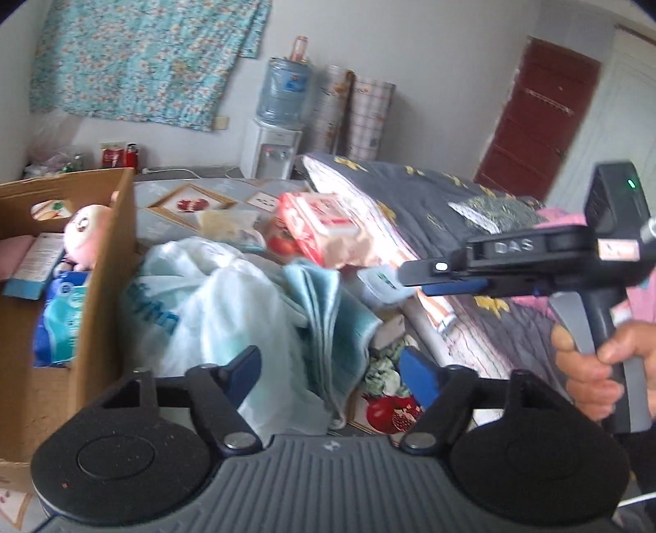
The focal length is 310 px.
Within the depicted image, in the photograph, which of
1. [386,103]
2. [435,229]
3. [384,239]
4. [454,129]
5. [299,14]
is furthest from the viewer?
[454,129]

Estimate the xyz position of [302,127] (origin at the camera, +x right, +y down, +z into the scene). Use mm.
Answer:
(-177, -852, 1616)

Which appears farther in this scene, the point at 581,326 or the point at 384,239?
the point at 384,239

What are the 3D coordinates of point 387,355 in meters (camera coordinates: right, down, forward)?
(0.061, 0.089, 0.333)

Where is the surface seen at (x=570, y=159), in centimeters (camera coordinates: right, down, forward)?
(193.8, -94.6, 181.5)

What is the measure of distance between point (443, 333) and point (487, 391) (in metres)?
0.31

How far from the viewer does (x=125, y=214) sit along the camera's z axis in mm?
297

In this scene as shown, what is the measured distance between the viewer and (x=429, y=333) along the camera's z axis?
0.39m

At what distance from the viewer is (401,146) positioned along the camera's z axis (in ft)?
7.20

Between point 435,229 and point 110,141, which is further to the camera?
point 110,141

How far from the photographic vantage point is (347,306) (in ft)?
1.02

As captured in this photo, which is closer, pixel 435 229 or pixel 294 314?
pixel 294 314

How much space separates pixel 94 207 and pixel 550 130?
292.7cm

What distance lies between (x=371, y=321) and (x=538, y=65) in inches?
120.59

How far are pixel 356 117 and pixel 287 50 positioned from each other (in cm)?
61.2

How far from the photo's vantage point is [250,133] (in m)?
1.65

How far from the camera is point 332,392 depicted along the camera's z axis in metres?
0.27

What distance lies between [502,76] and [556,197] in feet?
3.90

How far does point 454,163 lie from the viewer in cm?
249.8

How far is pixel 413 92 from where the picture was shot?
1899 millimetres

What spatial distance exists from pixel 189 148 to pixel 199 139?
9.1cm

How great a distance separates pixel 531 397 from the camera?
7.6 centimetres

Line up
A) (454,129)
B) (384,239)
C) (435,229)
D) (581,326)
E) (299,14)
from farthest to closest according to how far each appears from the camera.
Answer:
(454,129) → (299,14) → (435,229) → (384,239) → (581,326)
